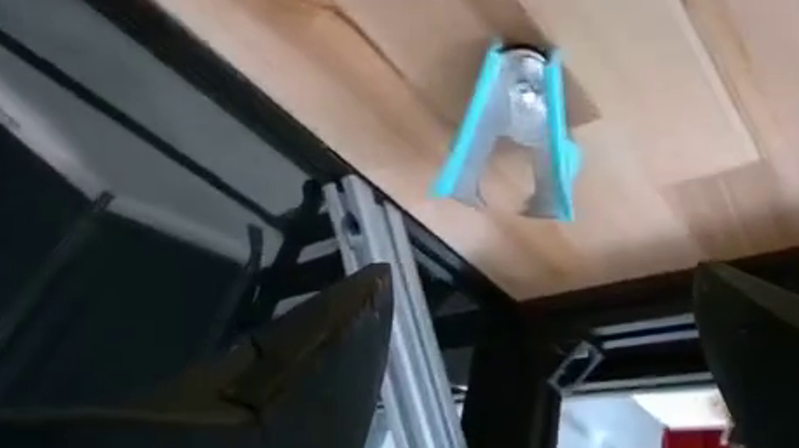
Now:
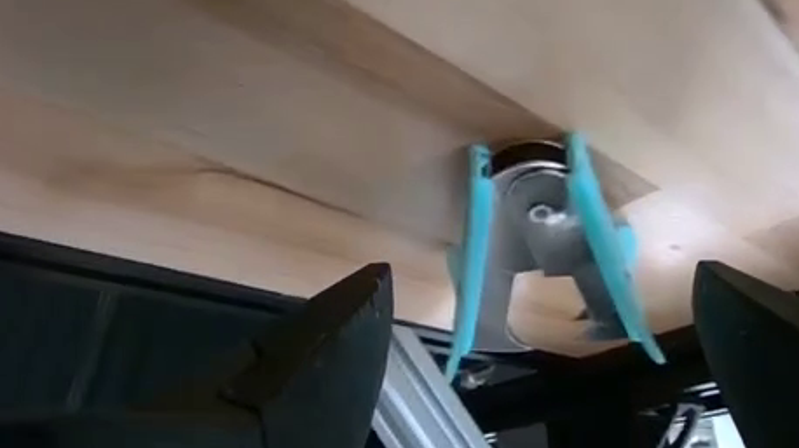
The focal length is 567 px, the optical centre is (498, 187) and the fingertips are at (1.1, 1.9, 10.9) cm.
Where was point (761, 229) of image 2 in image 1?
[669, 183]
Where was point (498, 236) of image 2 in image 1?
[491, 106]
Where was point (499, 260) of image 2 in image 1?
[487, 128]
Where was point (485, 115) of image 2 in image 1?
[506, 16]
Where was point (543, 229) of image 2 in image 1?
[521, 107]
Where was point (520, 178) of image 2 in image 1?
[514, 59]
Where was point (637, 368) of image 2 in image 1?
[558, 313]
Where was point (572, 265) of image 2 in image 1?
[533, 142]
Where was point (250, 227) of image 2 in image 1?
[333, 67]
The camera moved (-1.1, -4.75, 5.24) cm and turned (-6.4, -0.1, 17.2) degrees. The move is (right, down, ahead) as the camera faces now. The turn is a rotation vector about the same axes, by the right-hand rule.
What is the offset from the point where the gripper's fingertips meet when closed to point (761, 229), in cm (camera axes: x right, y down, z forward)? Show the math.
Match in image 1: (669, 183)
Lens distortion: small
Corrected for the turn = (669, 183) rotated by (6.4, 0.1, -17.2) degrees = (654, 69)
Parallax in y = 69 - 229 = -160 px
Pixels from centre = 69 - 187 = -118 px
Depth = (focal length · move down - pixels from centre · move ahead) / parallax = (567 · (-4.75) - (-118) · 5.24) / (-160) = (-2693.25 - (-618.32)) / (-160) = -2074.93 / (-160) = 13.0 cm
Right of the camera = (x - centre x) · depth / focal length = (761 - 498) · 13.0 / 567 = 6.0 cm
Down from the camera = (y - centre y) · depth / focal length = (229 - 187) · 13.0 / 567 = 1.0 cm
From the fingertips = (right, down, depth) - fingertips = (6.0, 1.0, 13.0) - (1.1, 1.9, 10.9) = (4.9, -0.9, 2.1) cm
If I closed now, would that point be between the fingertips? no
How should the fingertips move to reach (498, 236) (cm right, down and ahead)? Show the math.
Match in image 1: (491, 106)
Lens distortion: small
Corrected for the turn = (491, 106) rotated by (6.4, 0.1, -17.2) degrees = (458, 47)
Parallax in y = 47 - 236 = -189 px
Pixels from centre = 47 - 187 = -140 px
Depth = (focal length · move down - pixels from centre · move ahead) / parallax = (567 · (-4.75) - (-140) · 5.24) / (-189) = (-2693.25 - (-733.6)) / (-189) = -1959.65 / (-189) = 10.4 cm
Right of the camera = (x - centre x) · depth / focal length = (498 - 498) · 10.4 / 567 = 0.0 cm
Down from the camera = (y - centre y) · depth / focal length = (236 - 187) · 10.4 / 567 = 0.9 cm
From the fingertips = (right, down, depth) - fingertips = (0.0, 0.9, 10.4) - (1.1, 1.9, 10.9) = (-1.1, -1.0, -0.5) cm
If I closed now, would that point be between the fingertips? maybe
